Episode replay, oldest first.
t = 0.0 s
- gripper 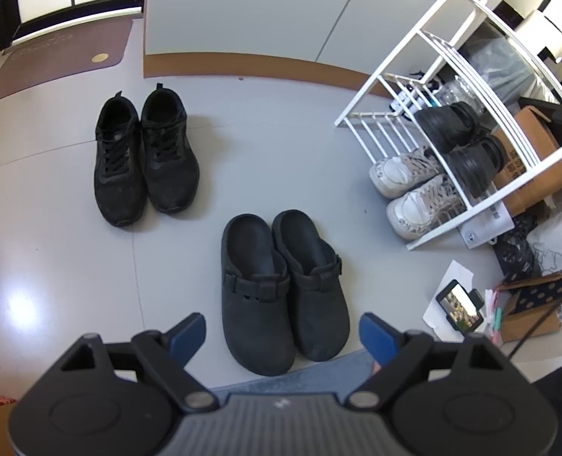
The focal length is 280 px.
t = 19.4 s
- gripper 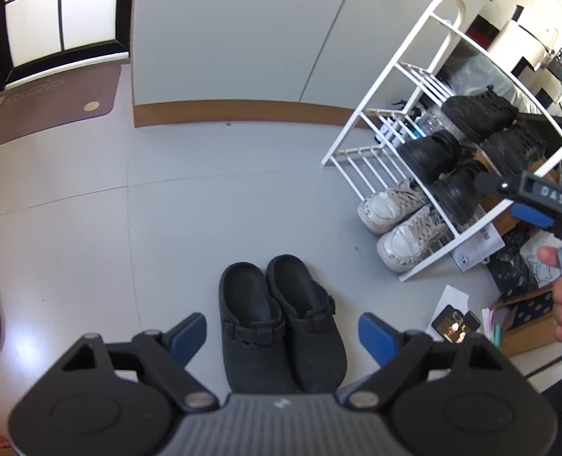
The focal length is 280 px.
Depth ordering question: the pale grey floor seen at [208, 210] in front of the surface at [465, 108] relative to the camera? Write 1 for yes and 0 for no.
0
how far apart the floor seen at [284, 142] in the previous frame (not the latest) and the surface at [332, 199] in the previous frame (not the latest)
18.9 centimeters
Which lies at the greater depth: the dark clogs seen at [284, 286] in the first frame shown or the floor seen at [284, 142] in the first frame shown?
The floor
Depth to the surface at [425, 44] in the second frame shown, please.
67.9 centimeters
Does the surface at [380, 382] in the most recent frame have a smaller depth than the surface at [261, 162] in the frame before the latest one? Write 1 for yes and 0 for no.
1
